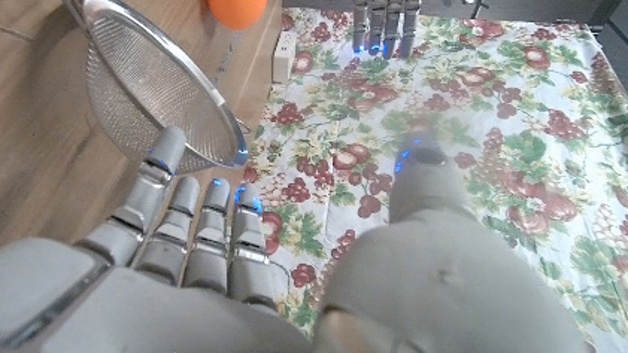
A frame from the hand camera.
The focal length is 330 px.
In terms of distance to the camera, between point <288, 219> and point <576, 125> the larger belongs to point <576, 125>.
In terms of distance to the camera, between point <618, 258> and point <390, 90> the larger belongs to point <390, 90>.
In terms of distance to the camera, between point <282, 228> and point <58, 30> the larger belongs to point <282, 228>.
Point <531, 136> sits 82 centimetres from the camera.
